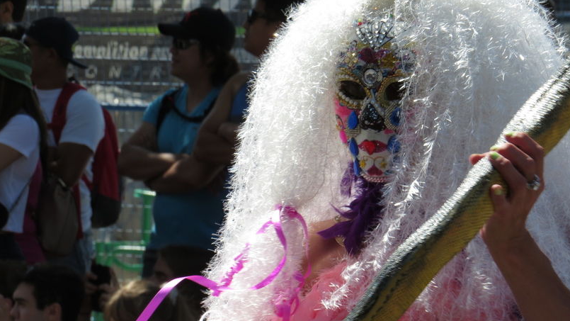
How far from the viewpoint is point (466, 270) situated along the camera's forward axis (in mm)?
3267

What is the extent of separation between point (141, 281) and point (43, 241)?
1004 mm

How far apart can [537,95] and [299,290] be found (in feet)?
3.40

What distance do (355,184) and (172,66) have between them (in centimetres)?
441

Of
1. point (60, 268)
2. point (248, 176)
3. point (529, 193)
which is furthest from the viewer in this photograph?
point (60, 268)

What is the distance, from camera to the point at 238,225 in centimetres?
403

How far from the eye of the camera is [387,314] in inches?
102

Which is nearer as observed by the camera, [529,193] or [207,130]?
[529,193]

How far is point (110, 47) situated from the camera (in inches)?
388

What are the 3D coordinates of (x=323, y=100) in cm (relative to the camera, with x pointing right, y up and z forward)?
(8, 12, 377)

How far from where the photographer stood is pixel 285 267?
376cm

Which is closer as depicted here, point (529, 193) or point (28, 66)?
point (529, 193)

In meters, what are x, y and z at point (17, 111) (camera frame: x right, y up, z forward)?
(-1.08, 0.20, 7.59)

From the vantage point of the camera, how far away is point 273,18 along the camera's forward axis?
306 inches

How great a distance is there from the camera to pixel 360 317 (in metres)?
2.57

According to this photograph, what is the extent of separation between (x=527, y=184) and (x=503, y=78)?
544 millimetres

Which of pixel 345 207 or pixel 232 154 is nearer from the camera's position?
pixel 345 207

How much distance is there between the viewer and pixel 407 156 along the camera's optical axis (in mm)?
3408

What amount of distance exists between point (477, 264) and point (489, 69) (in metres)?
0.35

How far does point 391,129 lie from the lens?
11.5 feet

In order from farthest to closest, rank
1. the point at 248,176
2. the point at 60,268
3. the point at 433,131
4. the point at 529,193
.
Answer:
the point at 60,268, the point at 248,176, the point at 433,131, the point at 529,193

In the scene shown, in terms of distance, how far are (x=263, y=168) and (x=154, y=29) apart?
596 cm

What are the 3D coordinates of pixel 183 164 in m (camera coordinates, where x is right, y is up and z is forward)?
(-0.41, -0.02, 7.54)
